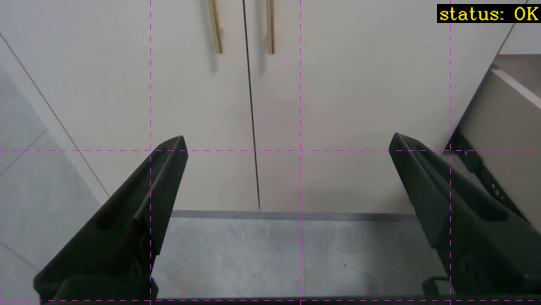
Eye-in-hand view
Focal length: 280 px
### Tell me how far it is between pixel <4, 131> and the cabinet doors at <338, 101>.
24.2 inches.

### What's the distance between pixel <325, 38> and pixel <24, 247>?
27.3 inches.

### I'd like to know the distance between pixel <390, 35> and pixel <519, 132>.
10.2 inches.

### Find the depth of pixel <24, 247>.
21.3 inches.

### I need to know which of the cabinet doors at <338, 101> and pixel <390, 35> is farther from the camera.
The cabinet doors at <338, 101>.

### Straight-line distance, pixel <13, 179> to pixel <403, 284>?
36.7 inches.

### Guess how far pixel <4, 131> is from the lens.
19.3 inches.

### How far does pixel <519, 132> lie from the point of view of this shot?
17.2 inches.

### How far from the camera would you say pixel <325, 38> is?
17.3 inches.

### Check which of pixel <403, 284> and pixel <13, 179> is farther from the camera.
Pixel <403, 284>.

